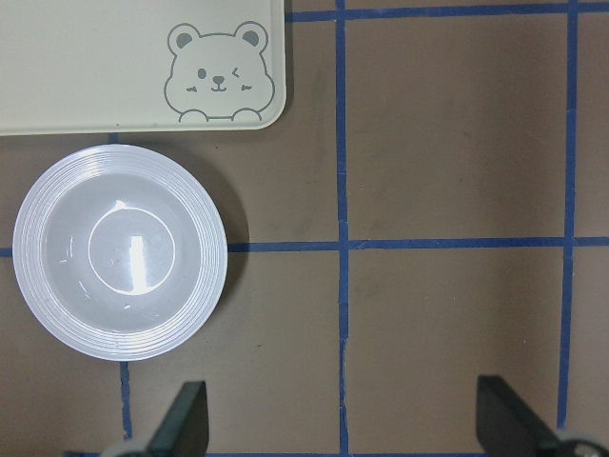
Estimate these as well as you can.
finger alignment to the plate at (119,238): 21 cm to the left, 2 cm up
tool tip to the plate at (119,238) along axis: 32 cm
